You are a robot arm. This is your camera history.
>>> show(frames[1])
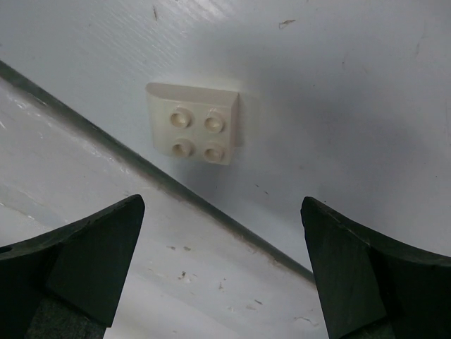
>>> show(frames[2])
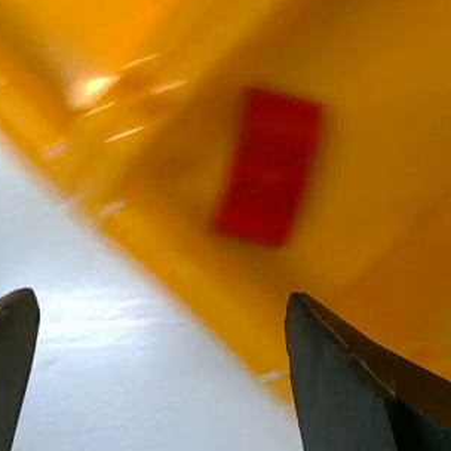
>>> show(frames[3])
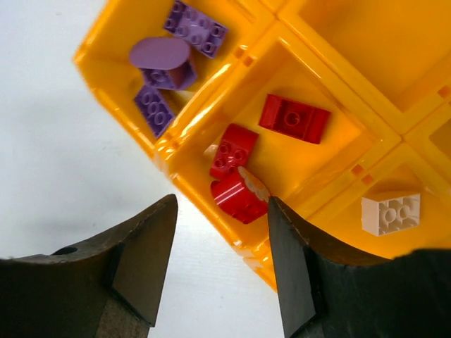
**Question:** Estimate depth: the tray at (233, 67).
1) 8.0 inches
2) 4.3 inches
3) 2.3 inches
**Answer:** 1

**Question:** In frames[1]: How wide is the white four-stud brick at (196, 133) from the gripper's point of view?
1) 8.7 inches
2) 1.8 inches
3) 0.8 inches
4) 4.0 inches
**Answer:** 2

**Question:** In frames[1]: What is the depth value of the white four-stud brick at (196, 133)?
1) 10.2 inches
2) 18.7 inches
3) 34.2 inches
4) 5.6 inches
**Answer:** 4

